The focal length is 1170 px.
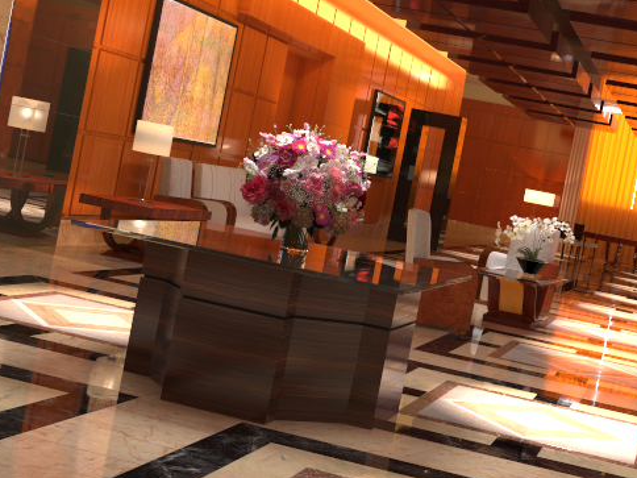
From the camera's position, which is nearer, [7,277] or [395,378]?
[395,378]

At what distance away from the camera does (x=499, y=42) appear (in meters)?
15.9

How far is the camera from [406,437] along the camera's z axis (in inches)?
220

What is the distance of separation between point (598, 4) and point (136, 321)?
279 inches

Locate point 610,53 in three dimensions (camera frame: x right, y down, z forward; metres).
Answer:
(3.74, -2.39, 14.65)

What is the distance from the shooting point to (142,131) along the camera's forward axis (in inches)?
423

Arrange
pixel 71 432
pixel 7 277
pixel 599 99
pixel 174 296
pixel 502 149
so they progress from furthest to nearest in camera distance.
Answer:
pixel 502 149, pixel 599 99, pixel 7 277, pixel 174 296, pixel 71 432

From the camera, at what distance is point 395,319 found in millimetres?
5646

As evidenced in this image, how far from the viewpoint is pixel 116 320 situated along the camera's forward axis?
7.50 metres

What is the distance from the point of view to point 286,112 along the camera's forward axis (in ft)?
55.9

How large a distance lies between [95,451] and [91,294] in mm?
3998

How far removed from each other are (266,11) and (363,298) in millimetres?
9157

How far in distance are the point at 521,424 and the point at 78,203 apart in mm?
6095

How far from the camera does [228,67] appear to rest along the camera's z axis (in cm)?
1374

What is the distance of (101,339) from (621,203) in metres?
26.6

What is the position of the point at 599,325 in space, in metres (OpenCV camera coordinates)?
(3.11, 0.97, 12.72)

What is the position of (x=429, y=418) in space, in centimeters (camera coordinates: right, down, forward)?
(59, 94, 615)

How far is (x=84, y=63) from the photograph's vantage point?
10.8 meters

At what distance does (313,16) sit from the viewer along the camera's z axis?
51.8 ft

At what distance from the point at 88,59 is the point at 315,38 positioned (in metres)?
5.69

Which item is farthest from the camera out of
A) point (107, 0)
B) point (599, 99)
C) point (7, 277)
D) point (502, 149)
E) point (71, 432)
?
point (502, 149)

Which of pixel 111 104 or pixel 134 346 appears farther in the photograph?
pixel 111 104
